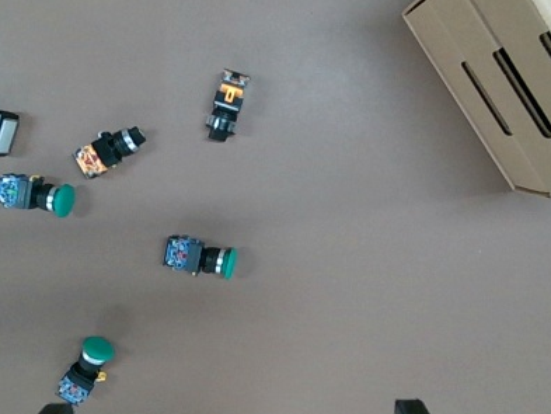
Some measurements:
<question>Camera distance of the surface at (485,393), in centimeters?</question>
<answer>Looks like 67.3 cm.</answer>
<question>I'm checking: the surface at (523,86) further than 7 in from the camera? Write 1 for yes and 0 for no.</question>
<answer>1</answer>
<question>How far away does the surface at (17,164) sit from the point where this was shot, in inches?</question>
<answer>24.5 in.</answer>
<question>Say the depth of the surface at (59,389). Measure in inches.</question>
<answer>It's roughly 25.0 in from the lens.</answer>
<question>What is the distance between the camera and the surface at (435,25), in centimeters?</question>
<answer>Somewhere near 54.0 cm.</answer>
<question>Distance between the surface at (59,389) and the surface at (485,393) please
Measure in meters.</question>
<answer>It's about 0.519 m.</answer>
